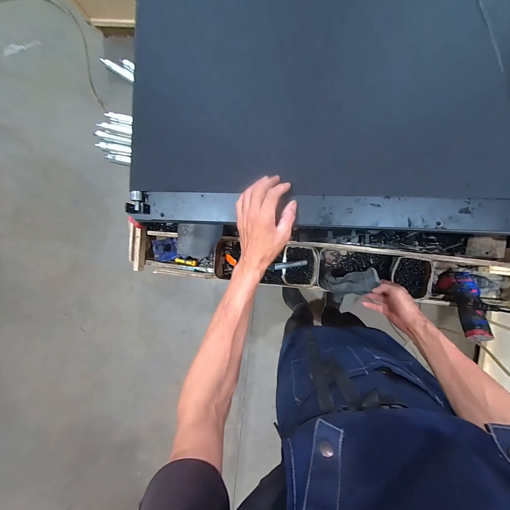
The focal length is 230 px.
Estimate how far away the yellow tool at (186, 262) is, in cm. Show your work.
Opposite edges: (174, 260), (197, 263)
True span across the line of sight ≈ 8.6 cm
Span in the image = sqrt((197 - 174)^2 + (263 - 260)^2) = 23 px
Distance = focal length * true span / span in the image = 230 * 8.6 / 23 = 86.0 cm
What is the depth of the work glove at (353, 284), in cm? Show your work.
Opposite edges: (320, 286), (380, 280)
True span across the line of sight ≈ 15.7 cm
Span in the image = sqrt((380 - 320)^2 + (286 - 280)^2) = 60 px
Distance = focal length * true span / span in the image = 230 * 15.7 / 60 = 60.2 cm
